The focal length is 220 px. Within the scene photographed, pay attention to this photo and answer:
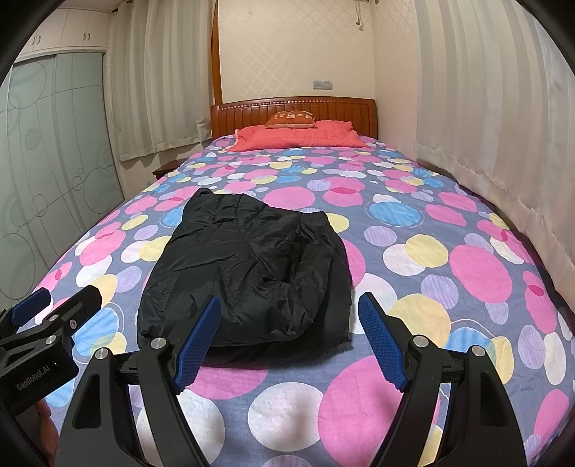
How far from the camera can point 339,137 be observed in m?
1.34

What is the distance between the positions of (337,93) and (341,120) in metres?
0.27

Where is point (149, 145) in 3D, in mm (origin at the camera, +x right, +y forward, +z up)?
(-1417, 1719, 965)

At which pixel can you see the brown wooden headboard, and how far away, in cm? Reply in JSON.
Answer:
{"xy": [335, 111], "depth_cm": 160.0}

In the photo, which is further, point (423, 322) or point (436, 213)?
point (436, 213)

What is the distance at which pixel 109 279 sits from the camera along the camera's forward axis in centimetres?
35.1

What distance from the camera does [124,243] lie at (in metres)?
0.47

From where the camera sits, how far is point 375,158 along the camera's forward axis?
1030mm

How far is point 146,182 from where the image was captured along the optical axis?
202.7 centimetres

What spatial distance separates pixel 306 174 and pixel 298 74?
134.7 centimetres

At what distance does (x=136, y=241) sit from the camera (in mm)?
473

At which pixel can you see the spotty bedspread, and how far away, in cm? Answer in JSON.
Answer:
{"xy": [449, 273], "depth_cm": 33.1}

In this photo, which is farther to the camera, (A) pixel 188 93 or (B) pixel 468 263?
(A) pixel 188 93

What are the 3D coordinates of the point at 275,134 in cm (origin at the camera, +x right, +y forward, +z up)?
(-10.5, 137.5, 73.2)

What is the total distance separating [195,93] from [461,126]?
77.41 inches

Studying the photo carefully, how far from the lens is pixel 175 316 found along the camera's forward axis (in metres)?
0.20

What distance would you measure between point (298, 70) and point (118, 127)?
76.85 inches

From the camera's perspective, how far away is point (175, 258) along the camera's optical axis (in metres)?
0.27

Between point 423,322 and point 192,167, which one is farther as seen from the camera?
point 192,167
